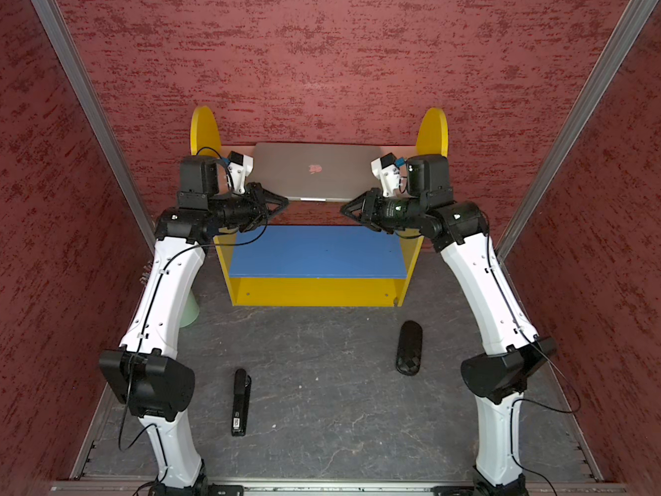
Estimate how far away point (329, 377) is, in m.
0.945
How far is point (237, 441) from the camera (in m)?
0.841
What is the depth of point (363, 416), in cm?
87.7
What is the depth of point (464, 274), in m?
0.559
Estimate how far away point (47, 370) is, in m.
0.756
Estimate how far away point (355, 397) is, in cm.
91.0
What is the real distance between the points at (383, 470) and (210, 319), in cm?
60.7
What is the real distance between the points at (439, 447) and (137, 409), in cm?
66.1
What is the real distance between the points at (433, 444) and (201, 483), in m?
0.522
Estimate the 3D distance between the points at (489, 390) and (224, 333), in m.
0.707
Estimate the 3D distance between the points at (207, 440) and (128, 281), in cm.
54.4
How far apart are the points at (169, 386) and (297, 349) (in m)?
0.536
